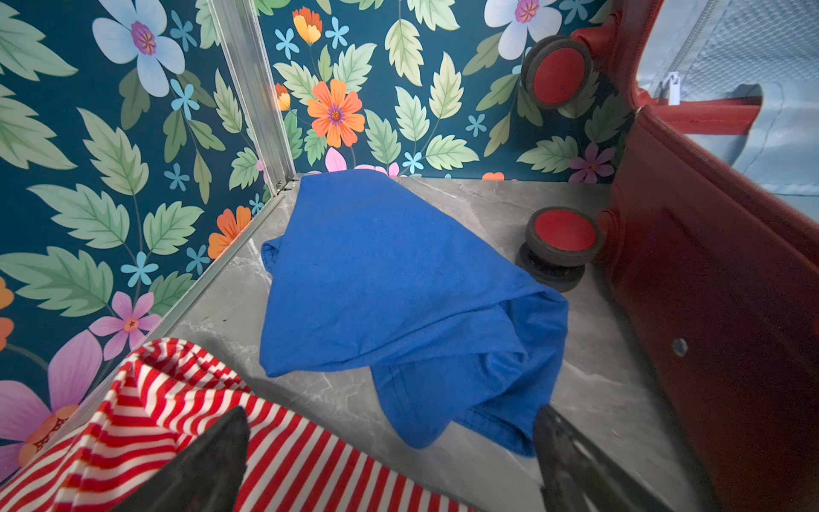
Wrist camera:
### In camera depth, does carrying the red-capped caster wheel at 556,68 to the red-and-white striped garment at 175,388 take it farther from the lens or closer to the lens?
Closer.

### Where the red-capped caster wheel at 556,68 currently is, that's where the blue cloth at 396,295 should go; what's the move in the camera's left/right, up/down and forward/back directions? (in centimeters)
Right by 15.5 centimeters, then up by 20.0 centimeters, then forward by 5.0 centimeters.

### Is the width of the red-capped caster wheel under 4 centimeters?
No.

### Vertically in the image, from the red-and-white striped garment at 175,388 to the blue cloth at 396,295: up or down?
Up.

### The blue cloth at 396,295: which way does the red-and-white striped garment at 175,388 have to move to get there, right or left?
Right.

